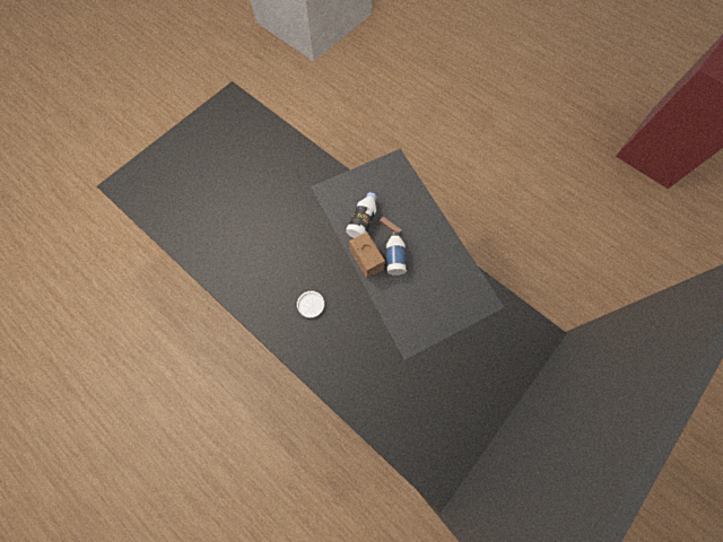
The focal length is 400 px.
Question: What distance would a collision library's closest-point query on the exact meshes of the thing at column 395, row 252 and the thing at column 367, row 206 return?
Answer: approximately 7 cm

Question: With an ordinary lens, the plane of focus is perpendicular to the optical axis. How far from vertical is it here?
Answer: approximately 70 deg

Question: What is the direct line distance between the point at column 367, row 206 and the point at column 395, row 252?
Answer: approximately 17 cm

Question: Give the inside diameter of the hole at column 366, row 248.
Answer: approximately 3 cm

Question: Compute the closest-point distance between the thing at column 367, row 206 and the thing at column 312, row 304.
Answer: approximately 20 cm

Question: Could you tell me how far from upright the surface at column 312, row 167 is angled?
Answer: approximately 90 deg

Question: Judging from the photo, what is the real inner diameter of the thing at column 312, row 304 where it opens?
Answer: approximately 7 cm

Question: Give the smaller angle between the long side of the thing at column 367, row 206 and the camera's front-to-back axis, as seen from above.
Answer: approximately 21 deg

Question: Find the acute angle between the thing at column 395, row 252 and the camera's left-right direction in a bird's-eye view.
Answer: approximately 90 deg

